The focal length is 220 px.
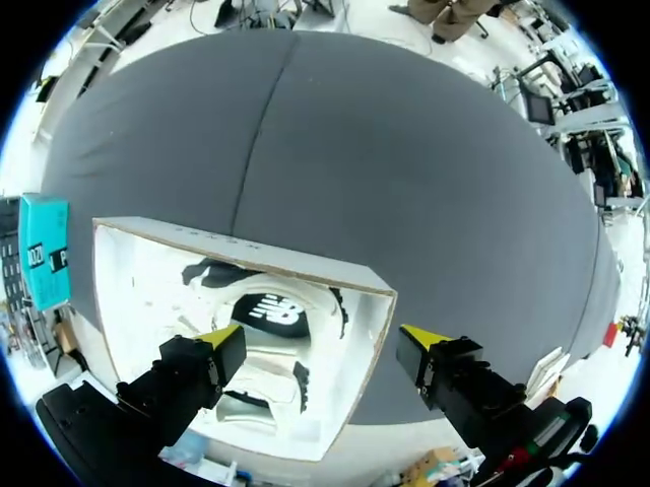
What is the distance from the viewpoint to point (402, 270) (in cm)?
26.9

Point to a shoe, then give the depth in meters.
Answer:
[267,334], 0.226 meters

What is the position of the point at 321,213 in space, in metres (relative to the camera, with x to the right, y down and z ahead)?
(-0.003, -0.043, 0.259)

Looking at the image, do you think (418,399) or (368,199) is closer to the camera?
(368,199)

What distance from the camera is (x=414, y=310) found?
0.276 metres

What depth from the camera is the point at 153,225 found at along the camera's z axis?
213 mm

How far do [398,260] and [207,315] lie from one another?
0.230 m

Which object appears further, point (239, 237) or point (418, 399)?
point (418, 399)

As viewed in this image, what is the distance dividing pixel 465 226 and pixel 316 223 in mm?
217

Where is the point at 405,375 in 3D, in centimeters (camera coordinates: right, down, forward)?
(13.4, 20.8, 28.9)

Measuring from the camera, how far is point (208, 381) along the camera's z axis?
0.060 metres

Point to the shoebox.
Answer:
(133,295)

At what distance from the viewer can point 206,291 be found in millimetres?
174

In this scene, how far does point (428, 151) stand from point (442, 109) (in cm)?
9.1

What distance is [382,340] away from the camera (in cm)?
17.1

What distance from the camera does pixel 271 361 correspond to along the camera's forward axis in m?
0.234

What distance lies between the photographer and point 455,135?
0.248 meters

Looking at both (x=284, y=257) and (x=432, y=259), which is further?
(x=432, y=259)

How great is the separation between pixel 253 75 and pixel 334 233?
0.274m
